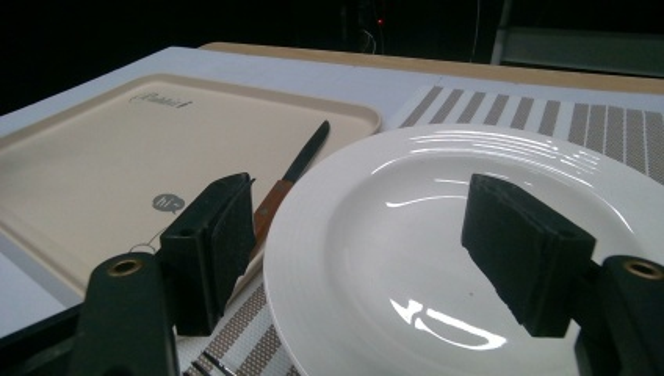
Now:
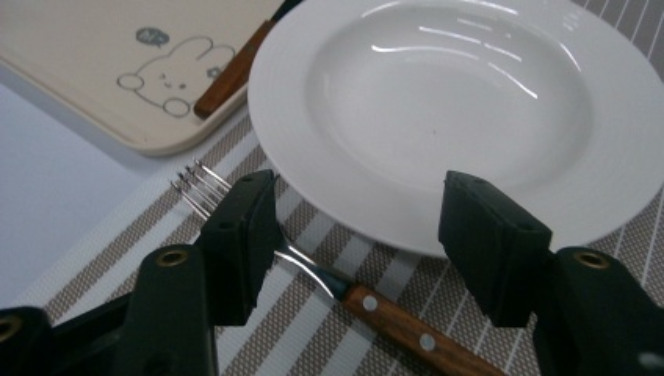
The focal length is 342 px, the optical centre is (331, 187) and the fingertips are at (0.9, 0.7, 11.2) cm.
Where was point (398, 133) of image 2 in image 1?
[431, 299]
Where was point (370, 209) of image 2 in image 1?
out of view
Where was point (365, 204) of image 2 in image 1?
out of view
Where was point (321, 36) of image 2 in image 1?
[336, 198]
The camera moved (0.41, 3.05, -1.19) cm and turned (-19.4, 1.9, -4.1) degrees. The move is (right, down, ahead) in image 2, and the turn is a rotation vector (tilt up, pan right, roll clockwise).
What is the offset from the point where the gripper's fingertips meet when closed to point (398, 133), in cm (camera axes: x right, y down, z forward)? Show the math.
Match in image 1: (431, 299)
Lens distortion: small
Corrected for the turn = (431, 299) rotated by (19.4, -1.9, 4.1) degrees = (410, 185)
Disparity in y = 185 - 133 = 52 px
Pixels from centre = 185 - 187 = -2 px
Depth = (focal length × move down - pixels from centre × move ahead) / disparity = (342 × 3.05 - (-2) × (-1.19)) / 52 = (1043.1 - 2.38) / 52 = 1040.72 / 52 = 20.0 cm
Right of the camera = (x - centre x) × depth / focal length = (398 - 331) × 20.0 / 342 = 3.9 cm
Down from the camera = (y - centre y) × depth / focal length = (133 - 187) × 20.0 / 342 = -3.2 cm
Offset = (right, down, depth) - fingertips = (3.9, -3.2, 20.0) - (0.9, 0.7, 11.2) = (3.0, -3.9, 8.8) cm
Is that point where the fingertips would close? no
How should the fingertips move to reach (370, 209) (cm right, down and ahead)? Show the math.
Match in image 1: out of view, so can't triangulate
Depth ≈ 14.4 cm
Right of the camera = (x - centre x) × depth / focal length = (370 - 331) × 14.4 / 342 = 1.6 cm
Down from the camera = (y - centre y) × depth / focal length = (209 - 187) × 14.4 / 342 = 0.9 cm
Offset = (right, down, depth) - fingertips = (1.6, 0.9, 14.4) - (0.9, 0.7, 11.2) = (0.7, 0.2, 3.2) cm
Is that point where the fingertips would close? no
